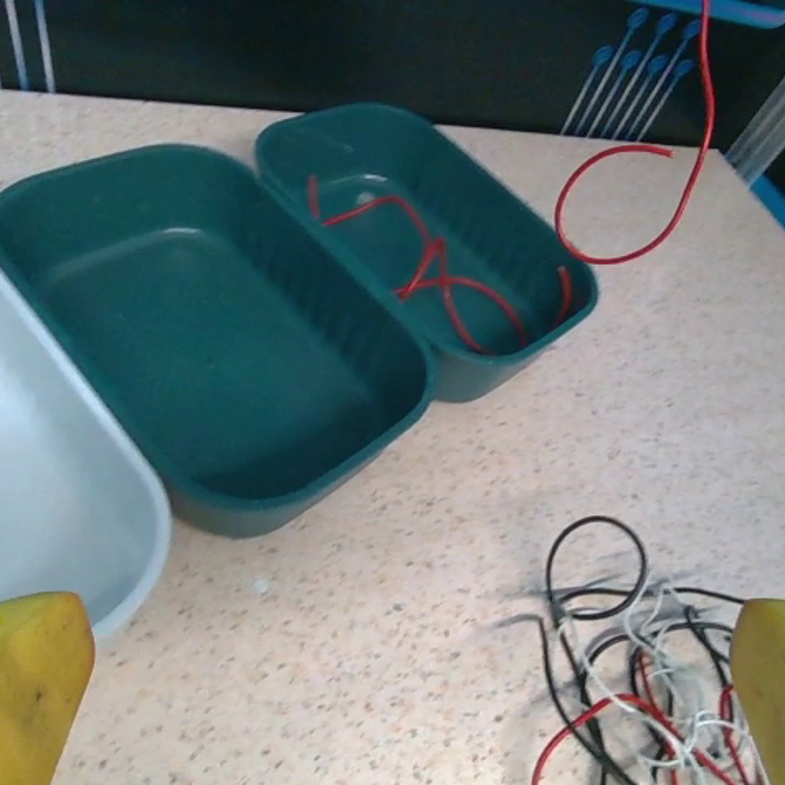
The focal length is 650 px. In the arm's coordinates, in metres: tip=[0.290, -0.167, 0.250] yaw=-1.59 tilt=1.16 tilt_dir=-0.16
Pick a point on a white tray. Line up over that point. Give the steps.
White tray: pixel (12, 491)
Spot straight below the gripper: below the image
Offset right in the image ≈ -0.132 m
Offset up in the image ≈ 0.126 m
Image right, in the arm's axes = (cos(yaw), sin(yaw)) = (cos(-1.59), sin(-1.59)) = (-0.019, -1.000)
Image up, in the arm's axes = (-sin(yaw), cos(yaw)) = (1.000, -0.019)
Move = offset right × image right + offset up × image up = -0.132 × (-0.019, -1.000) + 0.126 × (1.000, -0.019) = (0.129, 0.130) m
New position = tip + move = (0.290, -0.167) + (0.129, 0.130) = (0.419, -0.037) m
Distance to move = √(0.129² + 0.130²) = 0.183 m
Lined up before the move (within 0.02 m)? 0.183 ≥ 0.02, so no
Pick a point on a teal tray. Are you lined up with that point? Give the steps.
Teal tray: pixel (258, 375)
Spot straight below the gripper: below the image
Offset right in the image ≈ -0.025 m
Offset up in the image ≈ 0.225 m
Image right, in the arm's axes = (cos(yaw), sin(yaw)) = (cos(-1.59), sin(-1.59)) = (-0.019, -1.000)
Image up, in the arm's axes = (-sin(yaw), cos(yaw)) = (1.000, -0.019)
Move = offset right × image right + offset up × image up = -0.025 × (-0.019, -1.000) + 0.225 × (1.000, -0.019) = (0.225, 0.021) m
New position = tip + move = (0.290, -0.167) + (0.225, 0.021) = (0.515, -0.146) m
Distance to move = √(0.225² + 0.021²) = 0.226 m
Lined up (within 0.02 m)? 0.226 ≥ 0.02, so no
